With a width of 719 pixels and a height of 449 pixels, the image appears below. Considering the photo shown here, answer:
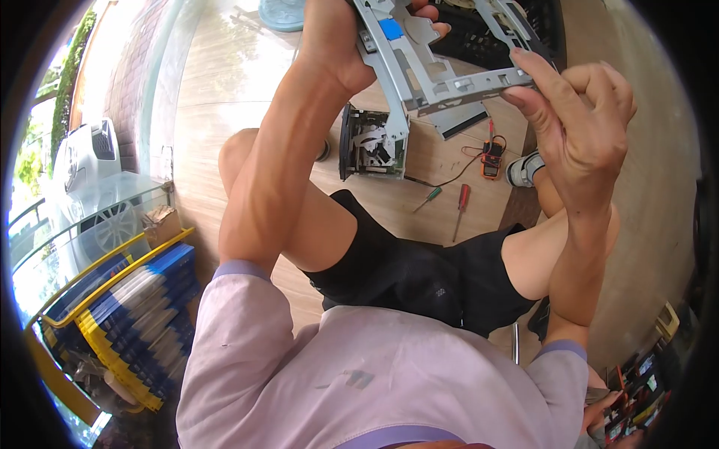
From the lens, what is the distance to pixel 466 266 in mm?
402

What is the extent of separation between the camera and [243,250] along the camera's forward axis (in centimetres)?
22.5

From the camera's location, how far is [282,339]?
0.732ft

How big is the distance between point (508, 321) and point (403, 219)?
0.451 metres

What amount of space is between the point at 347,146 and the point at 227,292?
1.630 feet

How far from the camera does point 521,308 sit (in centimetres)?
37.9

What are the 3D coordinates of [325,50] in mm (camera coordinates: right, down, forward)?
(-26, -131, 128)

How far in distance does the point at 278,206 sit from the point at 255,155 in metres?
0.054

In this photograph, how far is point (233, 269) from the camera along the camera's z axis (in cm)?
22.5

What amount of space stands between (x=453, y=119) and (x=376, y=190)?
0.324 m

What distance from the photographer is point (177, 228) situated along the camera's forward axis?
2.697ft

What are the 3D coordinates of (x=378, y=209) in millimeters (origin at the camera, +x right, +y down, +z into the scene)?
(56, -69, 730)

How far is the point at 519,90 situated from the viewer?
0.102 m

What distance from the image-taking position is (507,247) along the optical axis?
0.342m

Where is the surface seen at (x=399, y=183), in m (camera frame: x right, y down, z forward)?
(0.116, -0.143, 0.686)

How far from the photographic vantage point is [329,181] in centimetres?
70.2
